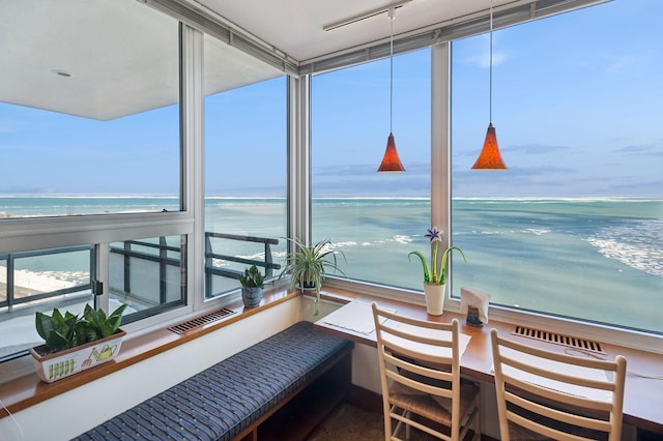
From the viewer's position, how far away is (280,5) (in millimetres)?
2047

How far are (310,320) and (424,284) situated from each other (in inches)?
40.7

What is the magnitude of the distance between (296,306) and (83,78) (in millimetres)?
2065

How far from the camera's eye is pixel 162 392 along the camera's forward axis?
1.73m

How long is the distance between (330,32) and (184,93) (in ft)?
3.75

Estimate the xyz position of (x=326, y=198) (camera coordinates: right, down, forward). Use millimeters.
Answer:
(-43, -206, 3004)

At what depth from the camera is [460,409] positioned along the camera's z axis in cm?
164

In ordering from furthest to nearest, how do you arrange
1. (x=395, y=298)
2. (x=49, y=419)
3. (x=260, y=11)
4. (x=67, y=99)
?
1. (x=395, y=298)
2. (x=260, y=11)
3. (x=67, y=99)
4. (x=49, y=419)

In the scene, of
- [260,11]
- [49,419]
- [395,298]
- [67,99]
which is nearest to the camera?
[49,419]

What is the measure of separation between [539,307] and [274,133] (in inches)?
95.5

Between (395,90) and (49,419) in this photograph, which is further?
(395,90)

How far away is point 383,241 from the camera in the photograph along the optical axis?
2730mm

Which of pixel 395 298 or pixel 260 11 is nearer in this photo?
pixel 260 11

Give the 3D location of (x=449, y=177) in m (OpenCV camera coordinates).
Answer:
(0.85, -0.31, 2.35)

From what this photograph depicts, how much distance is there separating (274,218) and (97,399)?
70.0 inches

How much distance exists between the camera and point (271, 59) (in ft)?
8.73

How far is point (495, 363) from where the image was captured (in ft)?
4.33

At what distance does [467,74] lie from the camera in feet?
7.55

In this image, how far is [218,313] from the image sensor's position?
224 centimetres

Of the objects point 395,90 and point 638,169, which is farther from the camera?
point 395,90

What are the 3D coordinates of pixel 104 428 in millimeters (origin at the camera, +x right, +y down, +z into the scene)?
(-1023, 934, 1457)

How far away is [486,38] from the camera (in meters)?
2.21

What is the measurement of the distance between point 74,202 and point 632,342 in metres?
3.05
